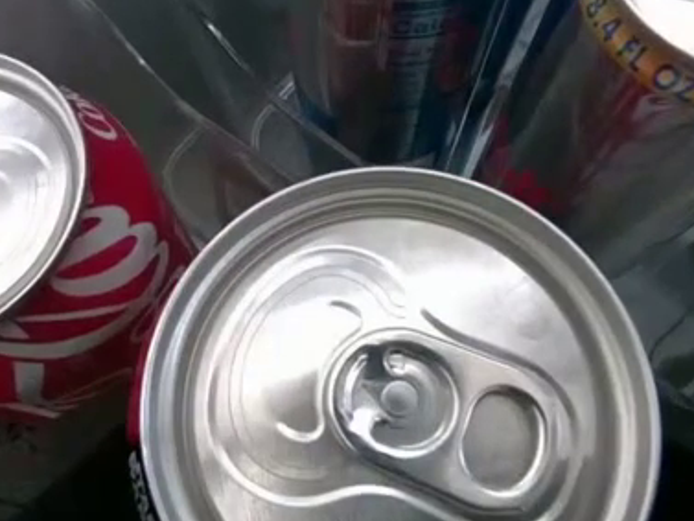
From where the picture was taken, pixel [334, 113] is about 0.16 metres away.
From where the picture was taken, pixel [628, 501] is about 0.06 metres away.
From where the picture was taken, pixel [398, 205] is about 0.07 metres away.
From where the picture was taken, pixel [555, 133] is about 0.12 metres away.
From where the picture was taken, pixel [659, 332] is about 0.21 metres away.
